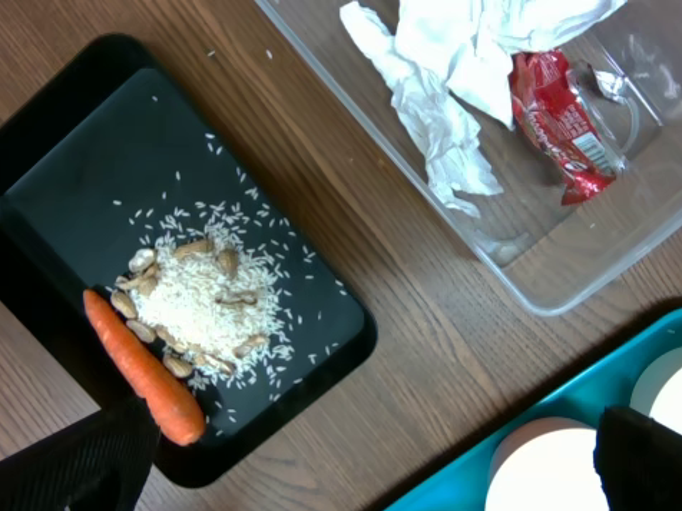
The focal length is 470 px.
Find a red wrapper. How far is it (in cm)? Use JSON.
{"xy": [552, 116], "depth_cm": 31.4}
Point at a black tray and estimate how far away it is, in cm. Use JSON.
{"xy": [93, 148], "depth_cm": 33.0}
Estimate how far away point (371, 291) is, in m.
0.346
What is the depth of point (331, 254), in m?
0.342
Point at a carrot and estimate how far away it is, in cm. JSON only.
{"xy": [176, 412], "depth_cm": 32.6}
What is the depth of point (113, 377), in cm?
33.2
